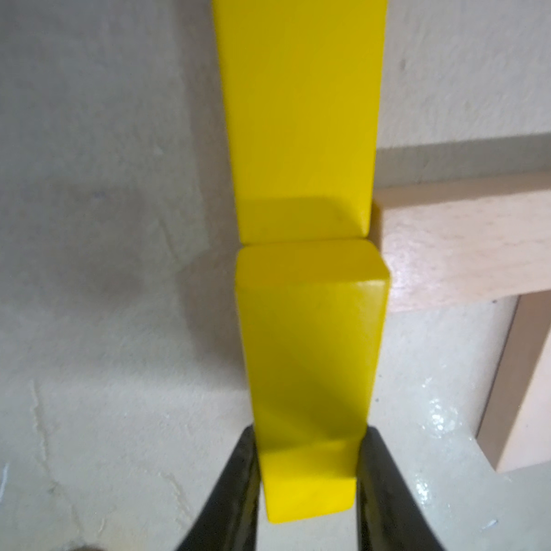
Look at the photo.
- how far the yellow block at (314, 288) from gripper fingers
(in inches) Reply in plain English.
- The distance separating the yellow block at (314, 288) from the fingertips is 2.2 in.
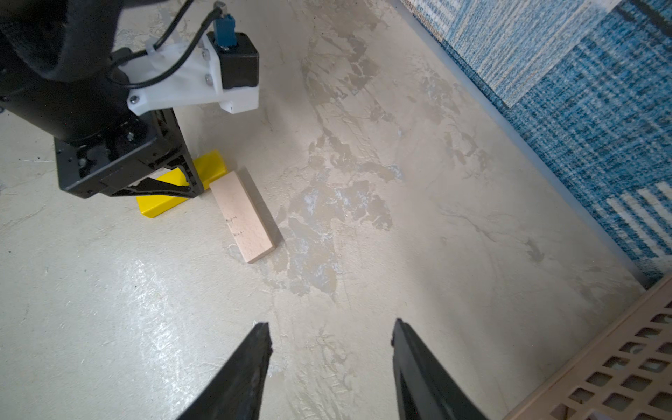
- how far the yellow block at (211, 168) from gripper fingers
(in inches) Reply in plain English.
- The distance separating the yellow block at (211, 168) from the fingertips is 8.7 in.
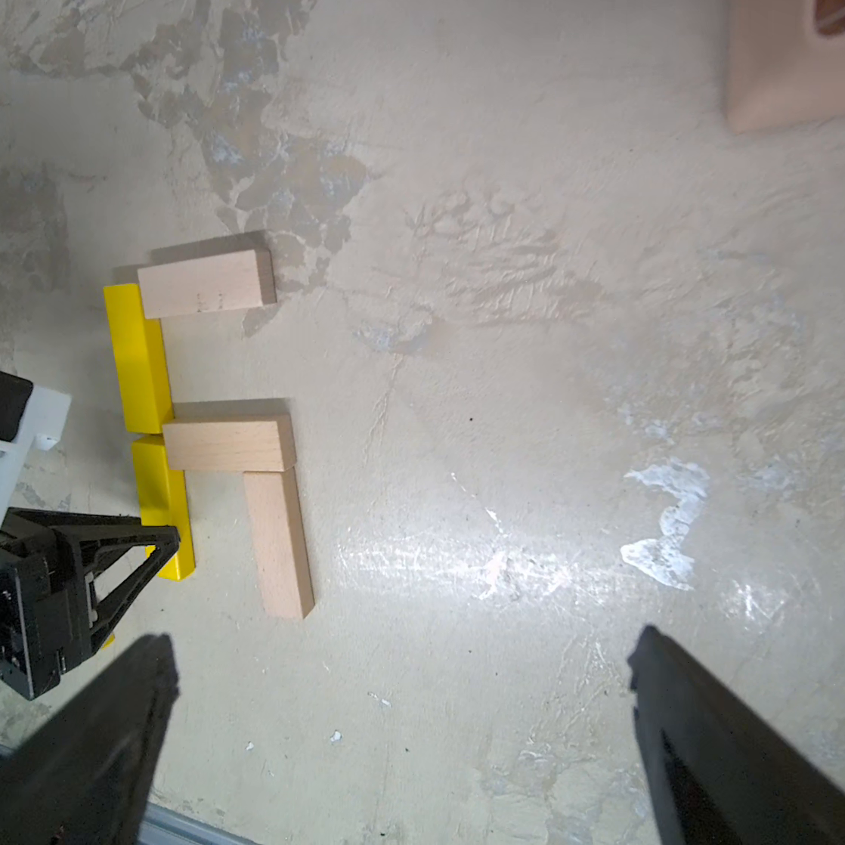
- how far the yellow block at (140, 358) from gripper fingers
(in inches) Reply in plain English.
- The distance separating the yellow block at (140, 358) from the fingertips is 11.4 in.
